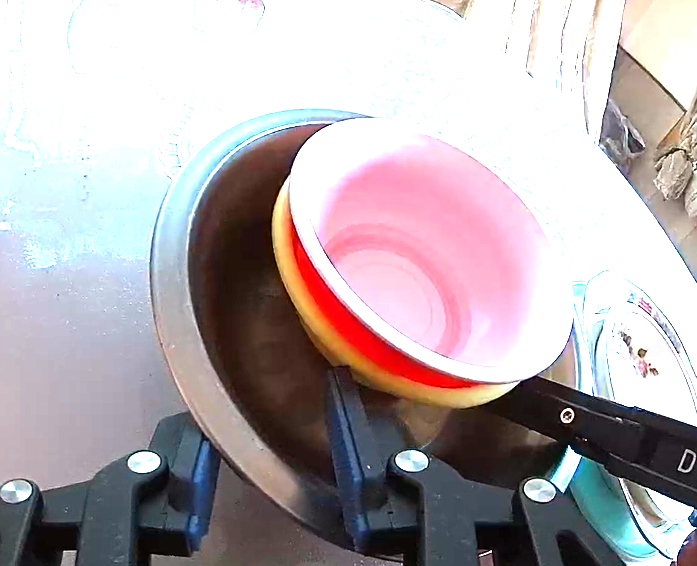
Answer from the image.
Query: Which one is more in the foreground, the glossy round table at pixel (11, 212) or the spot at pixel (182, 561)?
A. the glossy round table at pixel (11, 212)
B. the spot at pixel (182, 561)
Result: B
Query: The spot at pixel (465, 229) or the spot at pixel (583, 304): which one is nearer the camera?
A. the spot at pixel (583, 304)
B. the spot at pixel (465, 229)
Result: B
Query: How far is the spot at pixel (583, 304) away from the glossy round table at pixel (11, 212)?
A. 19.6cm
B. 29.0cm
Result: B
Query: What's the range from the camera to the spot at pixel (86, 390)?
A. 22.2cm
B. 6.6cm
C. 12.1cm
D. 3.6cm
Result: C
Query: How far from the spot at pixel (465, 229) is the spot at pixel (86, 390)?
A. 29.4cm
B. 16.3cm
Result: B
